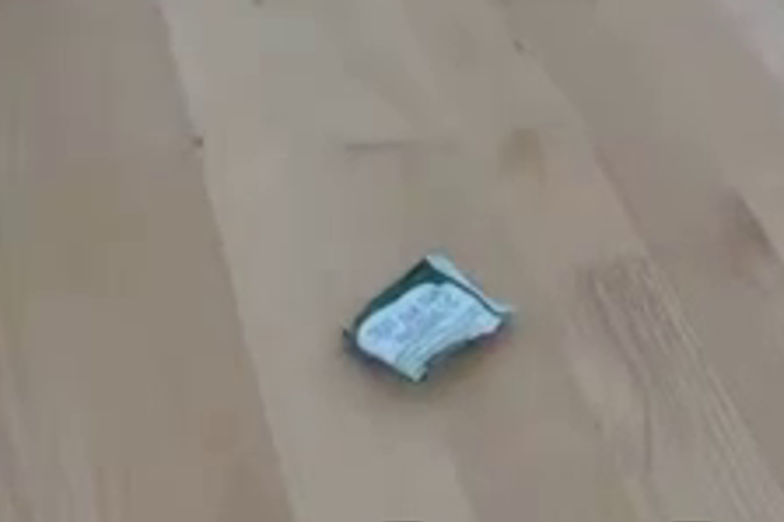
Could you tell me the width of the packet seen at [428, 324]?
2.9 cm
